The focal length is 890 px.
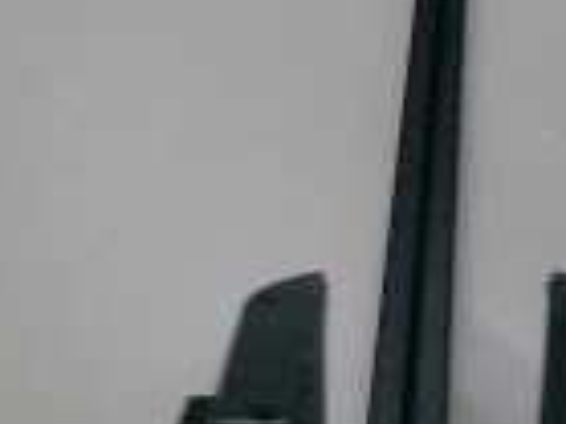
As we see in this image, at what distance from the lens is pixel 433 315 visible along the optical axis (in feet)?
0.459

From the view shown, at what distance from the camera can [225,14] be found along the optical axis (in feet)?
0.647

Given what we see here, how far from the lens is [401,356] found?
137 millimetres

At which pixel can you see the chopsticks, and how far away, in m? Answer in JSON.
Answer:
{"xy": [425, 295], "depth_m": 0.143}

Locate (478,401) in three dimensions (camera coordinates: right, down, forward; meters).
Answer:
(0.030, 0.029, 0.131)

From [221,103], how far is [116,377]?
0.061 metres

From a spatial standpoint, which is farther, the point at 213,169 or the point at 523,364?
the point at 213,169

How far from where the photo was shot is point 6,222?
17.4 centimetres

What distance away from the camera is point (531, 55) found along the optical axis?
0.566 ft

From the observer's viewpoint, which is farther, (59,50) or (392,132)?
(59,50)

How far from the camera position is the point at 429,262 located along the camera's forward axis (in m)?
0.146

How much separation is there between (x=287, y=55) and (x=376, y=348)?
0.072 metres

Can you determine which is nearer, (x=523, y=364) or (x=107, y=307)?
(x=523, y=364)

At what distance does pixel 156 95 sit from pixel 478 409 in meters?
0.094

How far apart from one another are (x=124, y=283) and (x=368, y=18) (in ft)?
0.249

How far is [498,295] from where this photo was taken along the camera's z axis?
0.463 ft

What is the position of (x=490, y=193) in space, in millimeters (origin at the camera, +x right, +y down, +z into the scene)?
(37, -3, 154)

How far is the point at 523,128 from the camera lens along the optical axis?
16.1 centimetres
